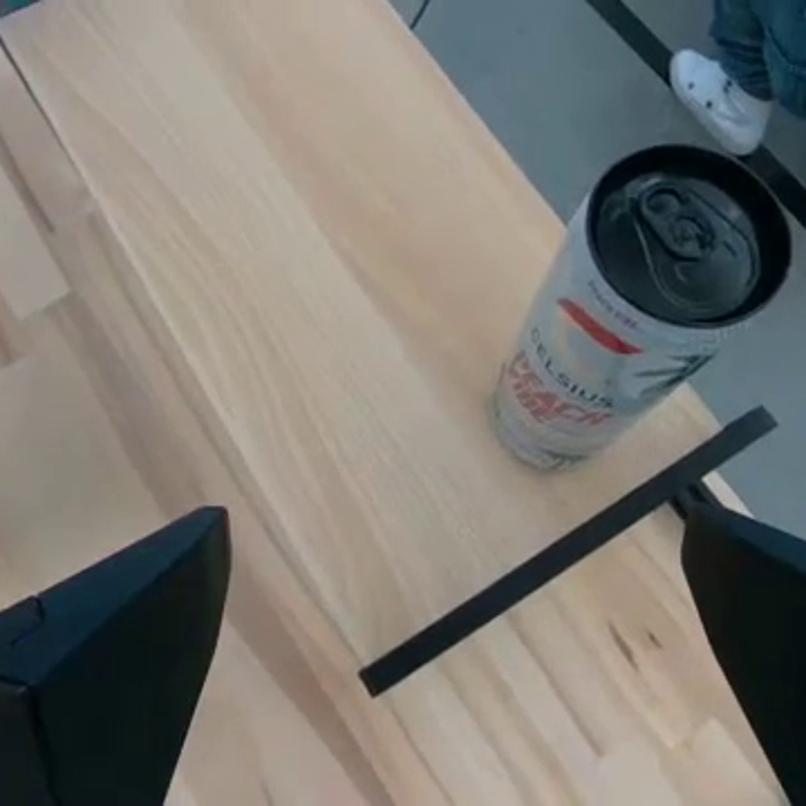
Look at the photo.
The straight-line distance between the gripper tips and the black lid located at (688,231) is 0.124 m.
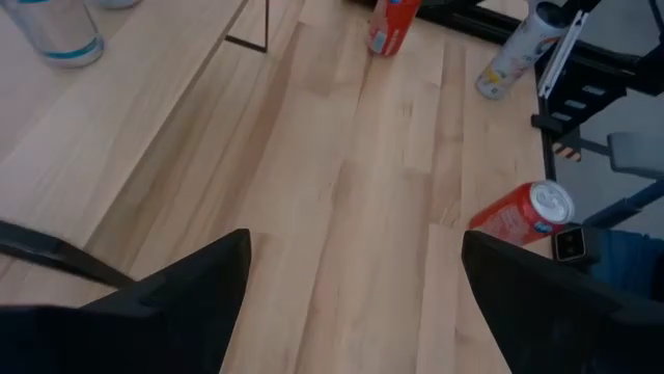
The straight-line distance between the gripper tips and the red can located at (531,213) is 0.337 m.
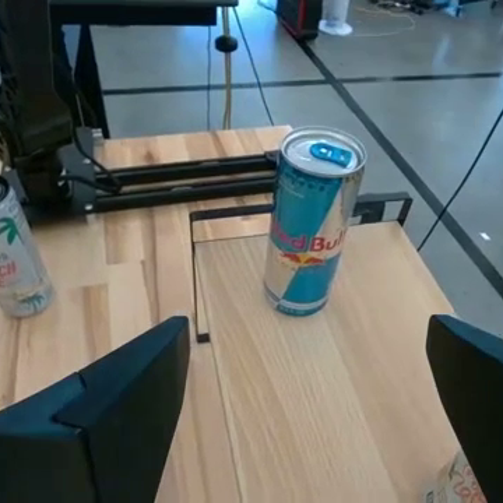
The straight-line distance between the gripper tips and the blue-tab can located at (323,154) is 0.182 m.
